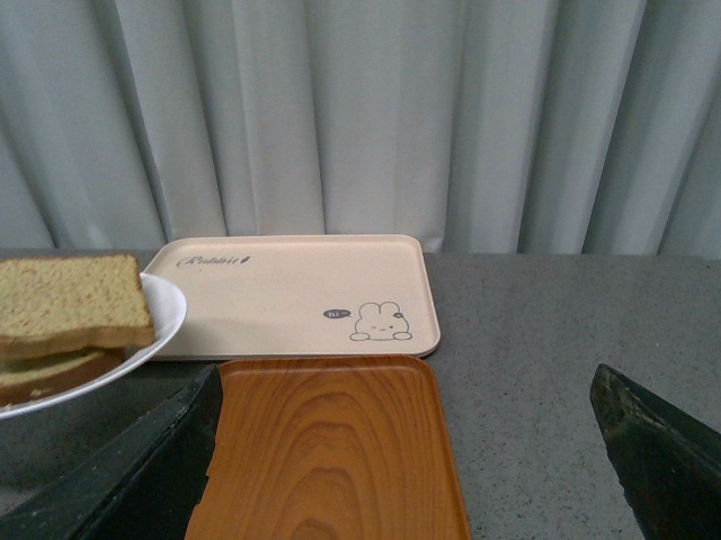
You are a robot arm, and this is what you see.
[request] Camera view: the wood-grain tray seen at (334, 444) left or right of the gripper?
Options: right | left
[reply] left
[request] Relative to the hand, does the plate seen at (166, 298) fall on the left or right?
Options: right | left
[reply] left
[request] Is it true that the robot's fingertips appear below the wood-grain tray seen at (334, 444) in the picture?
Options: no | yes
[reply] no
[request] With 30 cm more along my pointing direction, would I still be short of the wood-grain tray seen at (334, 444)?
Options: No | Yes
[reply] No
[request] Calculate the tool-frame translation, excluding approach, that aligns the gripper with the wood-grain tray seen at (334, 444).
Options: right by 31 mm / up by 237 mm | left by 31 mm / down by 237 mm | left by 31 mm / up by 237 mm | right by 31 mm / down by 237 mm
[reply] left by 31 mm / down by 237 mm
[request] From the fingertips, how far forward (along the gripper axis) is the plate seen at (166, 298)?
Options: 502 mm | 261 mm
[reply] 261 mm
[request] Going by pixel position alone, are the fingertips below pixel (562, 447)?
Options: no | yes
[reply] no
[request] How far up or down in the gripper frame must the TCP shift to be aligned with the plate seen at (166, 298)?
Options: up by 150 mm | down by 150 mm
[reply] down by 150 mm
